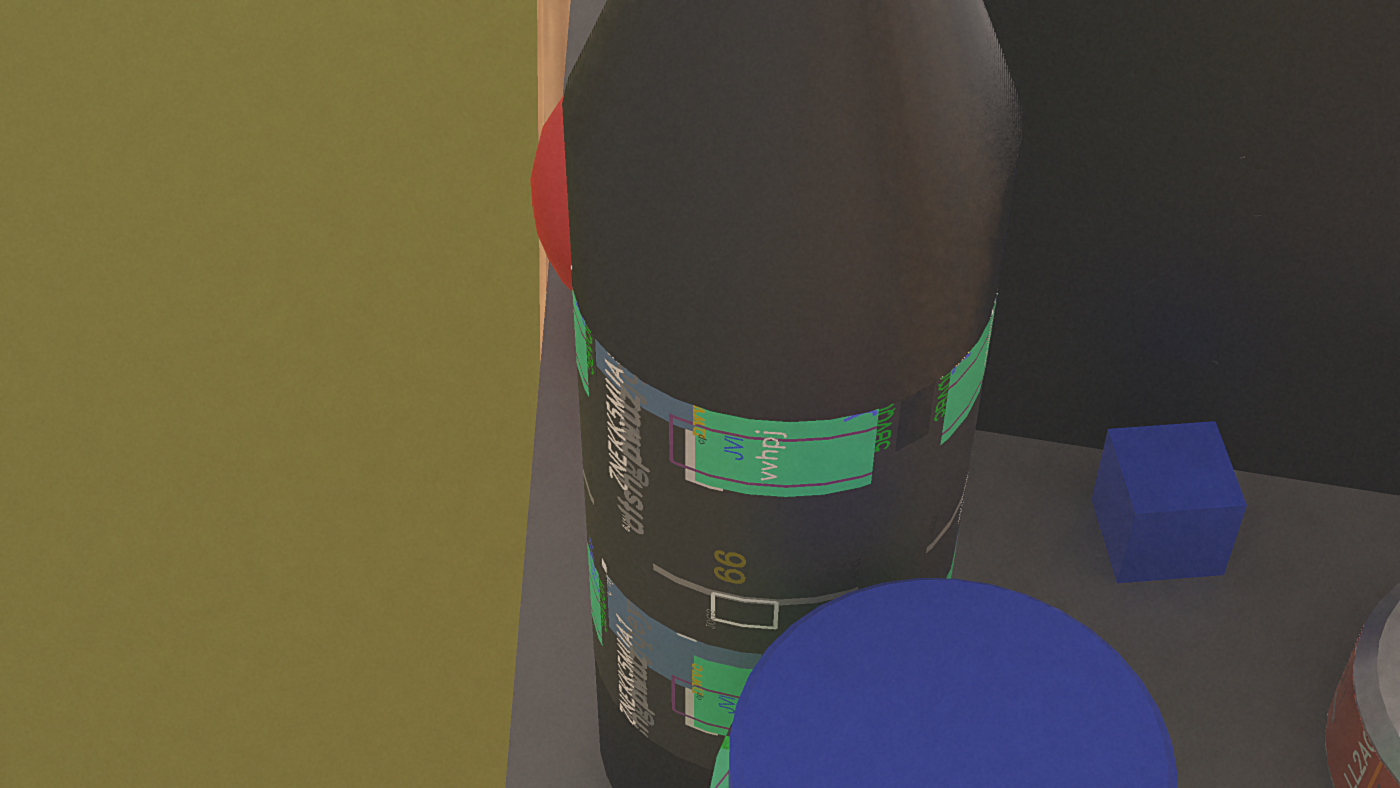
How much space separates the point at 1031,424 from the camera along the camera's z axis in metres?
0.519

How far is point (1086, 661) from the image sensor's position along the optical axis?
34.1 centimetres

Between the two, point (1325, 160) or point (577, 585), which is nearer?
point (1325, 160)

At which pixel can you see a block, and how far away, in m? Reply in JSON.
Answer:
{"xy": [1167, 502], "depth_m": 0.472}

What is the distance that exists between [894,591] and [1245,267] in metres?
0.162

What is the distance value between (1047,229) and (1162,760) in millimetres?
174

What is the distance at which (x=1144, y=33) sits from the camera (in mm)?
424

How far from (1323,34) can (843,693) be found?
184mm

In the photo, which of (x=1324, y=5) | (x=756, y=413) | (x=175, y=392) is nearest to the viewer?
(x=756, y=413)

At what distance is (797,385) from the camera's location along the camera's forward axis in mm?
318

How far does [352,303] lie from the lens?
5.454 ft

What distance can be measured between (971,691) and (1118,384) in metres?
0.183

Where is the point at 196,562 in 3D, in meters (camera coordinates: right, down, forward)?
(-0.379, 0.127, 1.473)

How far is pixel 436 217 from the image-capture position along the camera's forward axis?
1737 millimetres

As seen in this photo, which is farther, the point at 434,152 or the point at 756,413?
the point at 434,152

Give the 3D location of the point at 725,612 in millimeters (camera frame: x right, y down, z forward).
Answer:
(5, 41, 365)

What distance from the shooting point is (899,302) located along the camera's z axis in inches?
12.18

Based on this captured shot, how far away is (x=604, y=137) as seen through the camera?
30.6cm
